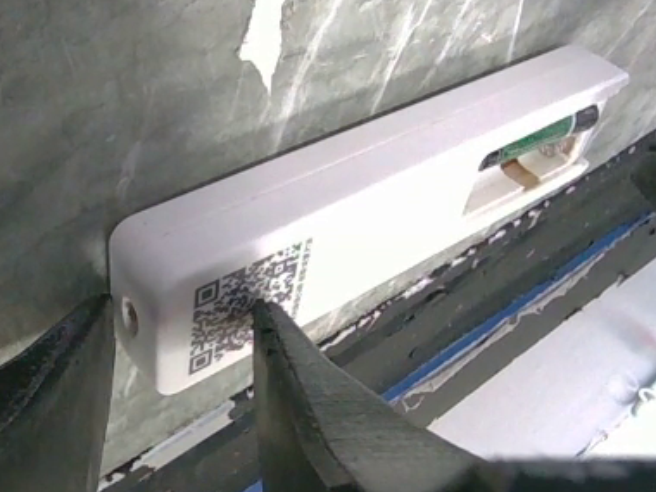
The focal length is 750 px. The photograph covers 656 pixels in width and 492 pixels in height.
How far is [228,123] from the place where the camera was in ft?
0.472

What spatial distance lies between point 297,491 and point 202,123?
8.0cm

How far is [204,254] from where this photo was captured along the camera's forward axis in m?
0.133

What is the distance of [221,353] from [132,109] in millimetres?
55

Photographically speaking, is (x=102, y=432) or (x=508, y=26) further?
(x=508, y=26)

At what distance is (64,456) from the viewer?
0.101 m

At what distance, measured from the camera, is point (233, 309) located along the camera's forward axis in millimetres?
145

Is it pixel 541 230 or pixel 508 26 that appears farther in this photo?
pixel 541 230

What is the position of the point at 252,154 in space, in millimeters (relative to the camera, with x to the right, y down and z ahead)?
(-16, -19, 155)

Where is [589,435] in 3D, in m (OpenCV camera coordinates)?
(0.244, 0.180, 0.757)

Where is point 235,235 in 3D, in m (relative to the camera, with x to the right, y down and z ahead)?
(-0.017, -0.002, 0.138)

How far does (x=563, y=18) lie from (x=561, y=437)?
0.504 meters

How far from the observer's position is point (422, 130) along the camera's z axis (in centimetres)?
17.3

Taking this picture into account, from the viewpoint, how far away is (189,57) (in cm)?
12.6

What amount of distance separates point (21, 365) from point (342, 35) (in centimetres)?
9.1

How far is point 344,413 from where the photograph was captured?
0.090 m

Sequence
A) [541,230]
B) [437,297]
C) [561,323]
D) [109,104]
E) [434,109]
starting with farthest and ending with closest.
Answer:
[561,323]
[541,230]
[437,297]
[434,109]
[109,104]

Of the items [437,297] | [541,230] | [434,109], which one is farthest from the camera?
[541,230]

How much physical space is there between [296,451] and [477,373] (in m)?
0.282

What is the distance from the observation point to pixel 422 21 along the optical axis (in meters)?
0.168

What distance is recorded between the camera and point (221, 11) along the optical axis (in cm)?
12.5

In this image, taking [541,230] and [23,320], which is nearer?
[23,320]

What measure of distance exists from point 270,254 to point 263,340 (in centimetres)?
2.6
